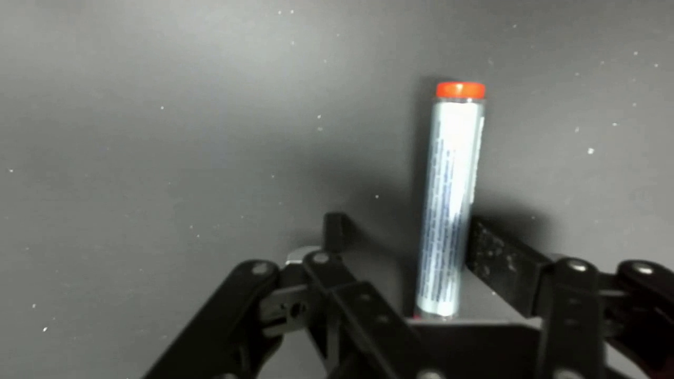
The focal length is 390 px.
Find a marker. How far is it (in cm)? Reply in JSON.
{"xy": [450, 210], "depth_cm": 14.7}
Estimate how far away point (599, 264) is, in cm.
16.1
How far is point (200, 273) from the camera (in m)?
0.18
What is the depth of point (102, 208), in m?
0.18
